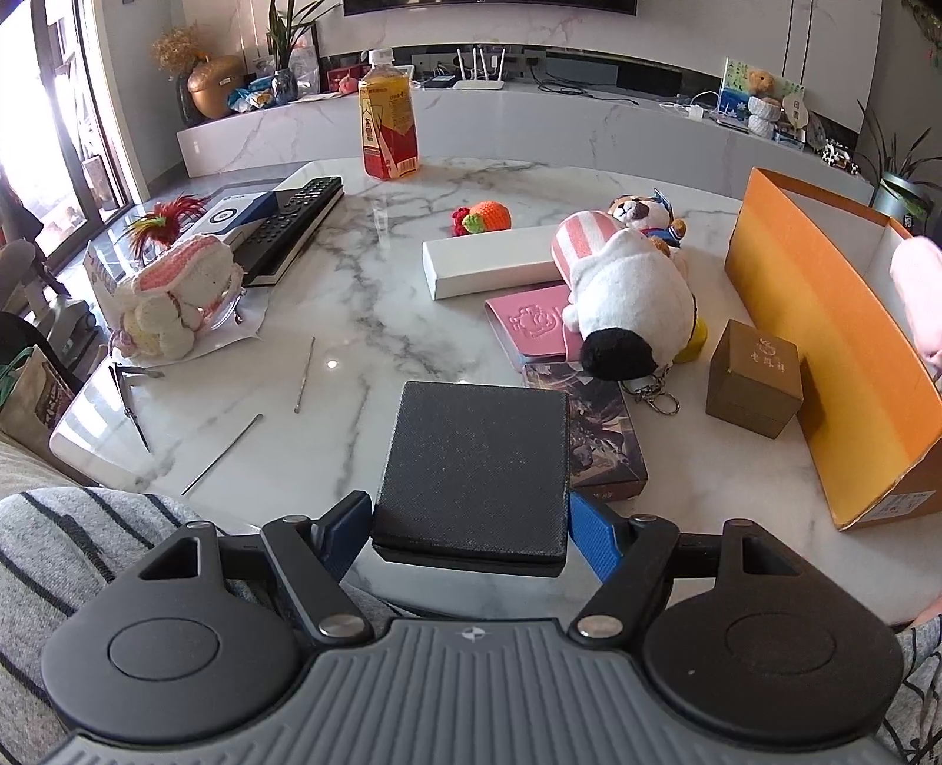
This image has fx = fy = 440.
Carrying the brown cube box at pixel 752,379 to the long white box at pixel 494,262 means a horizontal move to the left in the frame.
To place the pink booklet at pixel 530,324 at the brown cube box at pixel 752,379, the robot would have to move it horizontally to the right in the image.
In order to be centred horizontally, the orange box at pixel 825,331 would have to be shifted to the left.
Which way the brown cube box at pixel 752,379 moves to reach the flat black square box at pixel 477,458, left or right in the image: left.
The tea bottle at pixel 390,126, compared to the white plush toy at pixel 631,305, appears on the left side in the image.
the on-screen vertical direction for getting the long white box at pixel 494,262 to the brown cube box at pixel 752,379 is down
the depth move for the white plush toy at pixel 631,305 to reach the flat black square box at pixel 477,458, relative to the camera, is closer
